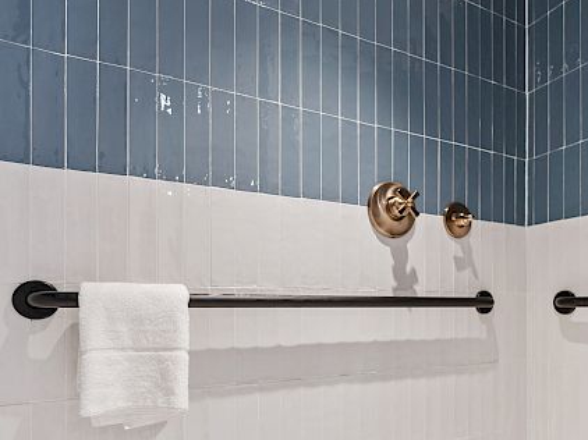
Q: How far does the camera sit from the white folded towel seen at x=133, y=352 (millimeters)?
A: About 1851 millimeters.
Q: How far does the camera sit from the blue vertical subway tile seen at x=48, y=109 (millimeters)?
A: About 1878 millimeters.
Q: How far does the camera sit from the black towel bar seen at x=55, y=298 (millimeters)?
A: About 1809 millimeters.
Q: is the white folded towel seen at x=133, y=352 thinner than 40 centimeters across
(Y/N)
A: Y.
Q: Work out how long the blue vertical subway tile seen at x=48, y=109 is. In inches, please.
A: About 10.0 inches.
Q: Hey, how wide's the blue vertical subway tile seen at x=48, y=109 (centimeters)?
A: About 6.9 centimeters.
